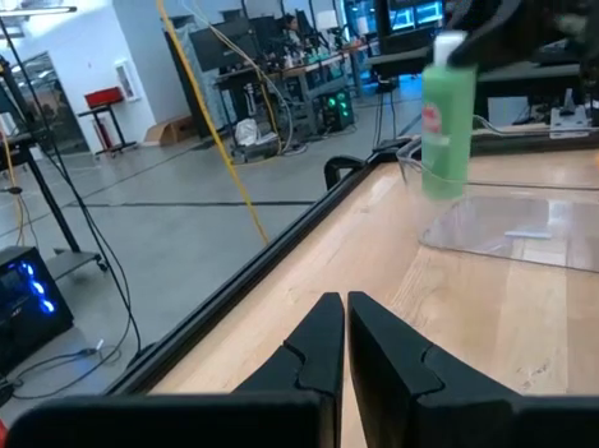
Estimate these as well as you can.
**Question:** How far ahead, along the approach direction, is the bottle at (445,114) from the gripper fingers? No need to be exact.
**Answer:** 12 in.

